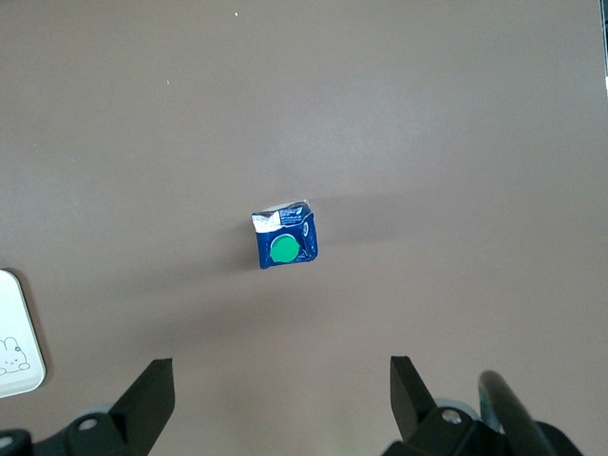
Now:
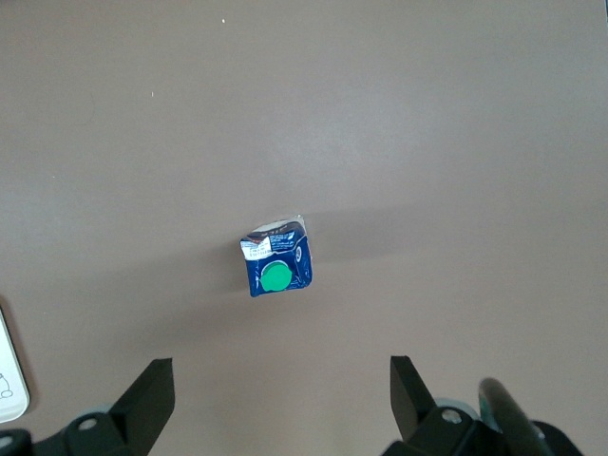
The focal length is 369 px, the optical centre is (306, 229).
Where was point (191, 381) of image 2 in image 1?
[199, 357]
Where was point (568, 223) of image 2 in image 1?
[562, 212]
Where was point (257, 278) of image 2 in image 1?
[267, 250]
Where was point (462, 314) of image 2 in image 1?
[459, 298]
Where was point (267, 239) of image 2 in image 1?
[277, 214]
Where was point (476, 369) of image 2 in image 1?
[472, 351]
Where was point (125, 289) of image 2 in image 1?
[138, 267]
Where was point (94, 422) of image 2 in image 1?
on the gripper
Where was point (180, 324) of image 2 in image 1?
[190, 302]
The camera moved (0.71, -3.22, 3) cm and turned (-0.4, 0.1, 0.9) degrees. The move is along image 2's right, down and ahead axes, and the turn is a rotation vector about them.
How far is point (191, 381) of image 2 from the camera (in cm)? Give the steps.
Same point in image 1: (199, 357)
Lens distortion: small
Corrected for the turn = (199, 357) rotated by (0.4, -0.1, -0.9) degrees = (201, 356)
Shift in y = 356 − 381 = -25 px
Pixels from centre = 356 − 229 = 127 px
Depth = (focal length × move down − pixels from centre × move ahead) / shift = (369 × (-3.22) − 127 × 3) / (-25) = (-1188.18 − 381) / (-25) = -1569.18 / (-25) = 62.8 cm
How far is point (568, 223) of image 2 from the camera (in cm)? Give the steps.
Same point in image 1: (562, 212)
Lens distortion: small
Corrected for the turn = (562, 212) rotated by (0.4, -0.1, -0.9) degrees = (561, 205)
Shift in y = 205 − 223 = -18 px
Pixels from centre = 205 − 229 = -24 px
Depth = (focal length × move down − pixels from centre × move ahead) / shift = (369 × (-3.22) − (-24) × 3) / (-18) = (-1188.18 − (-72)) / (-18) = -1116.18 / (-18) = 62.0 cm
